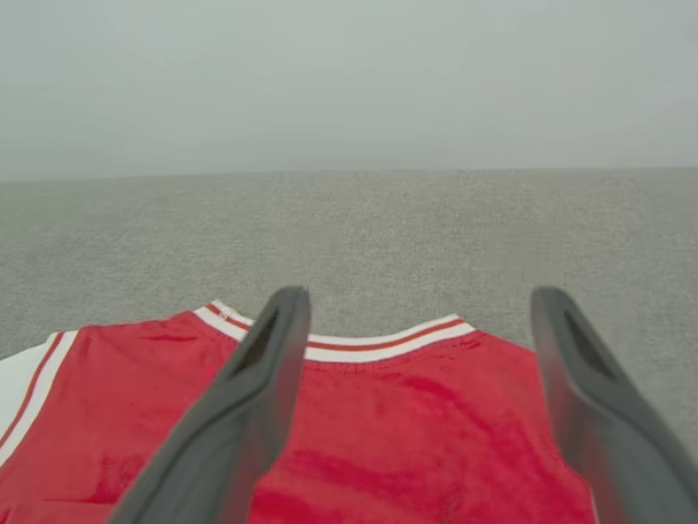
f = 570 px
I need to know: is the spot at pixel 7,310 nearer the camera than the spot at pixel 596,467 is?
no

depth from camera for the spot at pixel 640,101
About 53.8 cm.

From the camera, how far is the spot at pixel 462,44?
Around 55.8 cm.

